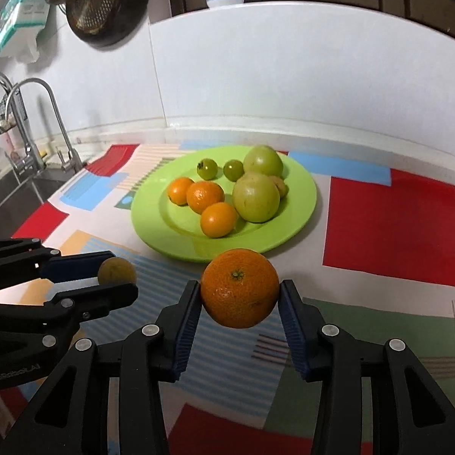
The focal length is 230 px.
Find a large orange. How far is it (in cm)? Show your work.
Location: (203, 193)
Edges: (187, 204), (219, 185)
Size in pixels = √((219 − 187)² + (204 − 185)²) = 37 px
Real size ≈ 3.9 cm
Depth = focal length × real size / size in pixels = 230 × 3.9 / 37 = 24.2 cm
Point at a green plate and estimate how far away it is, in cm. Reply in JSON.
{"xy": [170, 228], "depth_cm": 24.0}
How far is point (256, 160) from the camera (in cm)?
26.7
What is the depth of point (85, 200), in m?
0.32
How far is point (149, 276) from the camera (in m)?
0.21
